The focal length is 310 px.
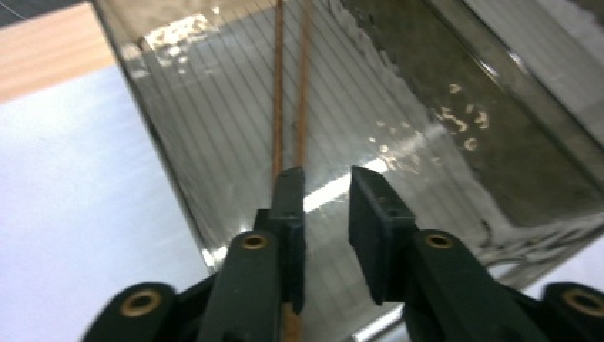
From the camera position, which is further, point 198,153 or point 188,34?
point 188,34

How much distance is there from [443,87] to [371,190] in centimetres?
12.9

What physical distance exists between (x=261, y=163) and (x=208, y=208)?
0.04 metres

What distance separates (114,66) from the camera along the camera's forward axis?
0.23 metres

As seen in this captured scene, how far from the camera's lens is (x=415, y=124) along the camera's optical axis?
21.7 cm

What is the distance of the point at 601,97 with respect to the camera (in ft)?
0.77

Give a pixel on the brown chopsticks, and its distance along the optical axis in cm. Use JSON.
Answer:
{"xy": [278, 106], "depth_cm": 21.8}

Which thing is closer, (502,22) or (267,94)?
(267,94)

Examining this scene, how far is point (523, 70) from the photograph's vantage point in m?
0.14

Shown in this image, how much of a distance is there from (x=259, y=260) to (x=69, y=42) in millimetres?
294

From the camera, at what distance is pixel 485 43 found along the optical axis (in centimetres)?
15.5

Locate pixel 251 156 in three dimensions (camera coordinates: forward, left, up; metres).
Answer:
(0.206, 0.033, 0.010)

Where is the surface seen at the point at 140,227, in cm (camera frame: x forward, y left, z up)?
(18.8, 9.9, -3.4)

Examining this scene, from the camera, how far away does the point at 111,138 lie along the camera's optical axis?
0.679 feet

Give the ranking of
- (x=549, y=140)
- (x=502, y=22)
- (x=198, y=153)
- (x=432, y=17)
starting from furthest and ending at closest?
(x=502, y=22), (x=198, y=153), (x=432, y=17), (x=549, y=140)

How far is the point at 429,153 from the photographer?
212mm

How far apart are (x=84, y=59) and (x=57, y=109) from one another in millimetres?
59

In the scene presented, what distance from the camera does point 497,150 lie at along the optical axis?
0.548 feet
